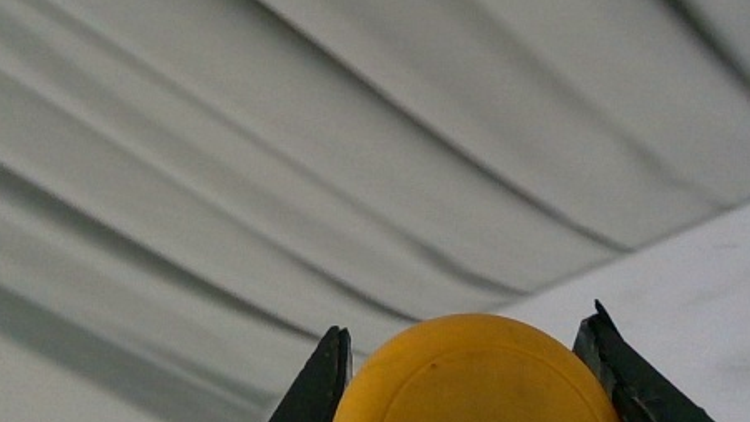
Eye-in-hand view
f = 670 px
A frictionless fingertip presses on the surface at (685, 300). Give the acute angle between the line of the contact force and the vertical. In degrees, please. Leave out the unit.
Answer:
0
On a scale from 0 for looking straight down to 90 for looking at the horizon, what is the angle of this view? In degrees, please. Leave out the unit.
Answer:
73
